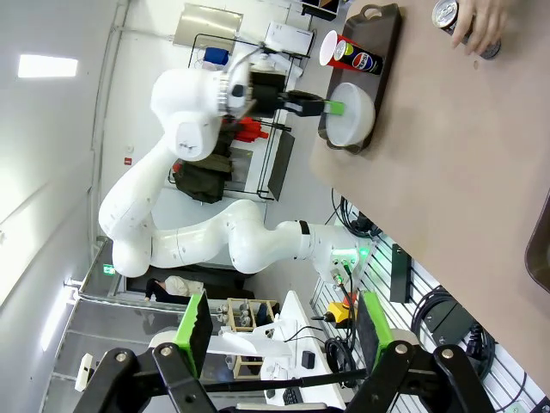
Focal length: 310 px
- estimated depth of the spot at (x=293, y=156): 12.4 feet
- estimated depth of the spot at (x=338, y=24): 8.8 feet
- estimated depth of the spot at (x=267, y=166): 14.1 feet
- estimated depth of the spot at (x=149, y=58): 11.2 feet
